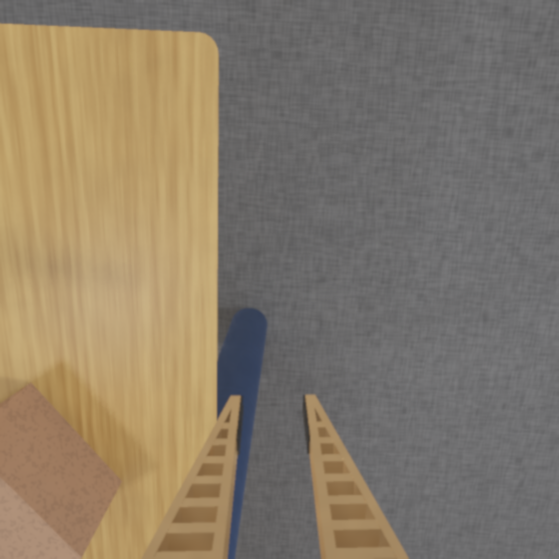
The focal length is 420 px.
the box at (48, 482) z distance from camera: 10.0 inches.
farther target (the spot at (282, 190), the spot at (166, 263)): The spot at (282, 190).
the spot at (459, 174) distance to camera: 36.3 inches.
